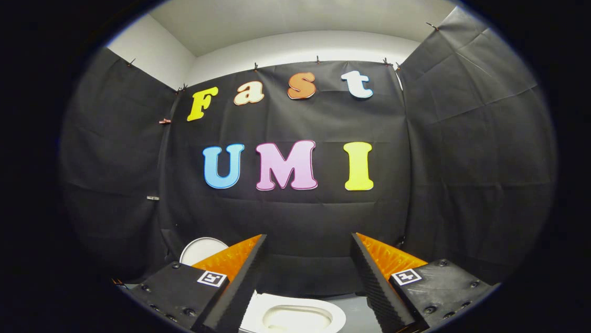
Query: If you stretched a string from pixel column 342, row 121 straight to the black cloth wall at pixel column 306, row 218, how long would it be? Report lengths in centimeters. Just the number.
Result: 69.4
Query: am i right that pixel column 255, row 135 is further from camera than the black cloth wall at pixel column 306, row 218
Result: Yes
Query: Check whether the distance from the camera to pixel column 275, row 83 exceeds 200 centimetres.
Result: No
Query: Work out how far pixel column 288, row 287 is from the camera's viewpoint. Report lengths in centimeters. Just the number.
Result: 88.4
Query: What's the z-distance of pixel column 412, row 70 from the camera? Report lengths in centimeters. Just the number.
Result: 74.1
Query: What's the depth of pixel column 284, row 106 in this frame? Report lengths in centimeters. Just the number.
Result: 106.5
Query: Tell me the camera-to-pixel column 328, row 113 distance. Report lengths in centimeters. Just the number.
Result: 100.0
